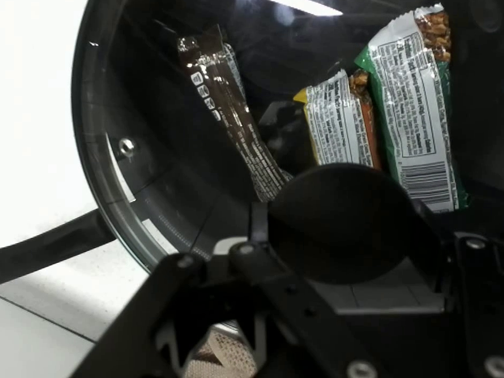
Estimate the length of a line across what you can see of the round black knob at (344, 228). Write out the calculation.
Actual span ≈ 5.1 cm
Opposite edges: (308, 171), (375, 277)
Span in the image = √((375 − 308)² + (277 − 171)²) = 125 px
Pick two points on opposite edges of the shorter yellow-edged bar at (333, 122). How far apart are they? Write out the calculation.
Actual span ≈ 3.9 cm
Opposite edges: (309, 126), (373, 117)
Span in the image = √((373 − 309)² + (126 − 117)²) = 65 px
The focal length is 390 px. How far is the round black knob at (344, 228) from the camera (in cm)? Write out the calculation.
Depth = focal length × actual span / span in the image = 390 × 5.1 / 125 = 15.9 cm
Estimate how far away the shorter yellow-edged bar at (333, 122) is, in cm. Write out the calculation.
Depth = focal length × actual span / span in the image = 390 × 3.9 / 65 = 23.4 cm
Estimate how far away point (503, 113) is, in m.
0.238
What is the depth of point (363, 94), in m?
0.234
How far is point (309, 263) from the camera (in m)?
0.160
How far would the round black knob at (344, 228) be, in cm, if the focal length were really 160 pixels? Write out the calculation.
Depth = focal length × actual span / span in the image = 160 × 5.1 / 125 = 6.5 cm
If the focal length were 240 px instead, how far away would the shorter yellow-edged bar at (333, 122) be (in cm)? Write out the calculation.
Depth = focal length × actual span / span in the image = 240 × 3.9 / 65 = 14.4 cm
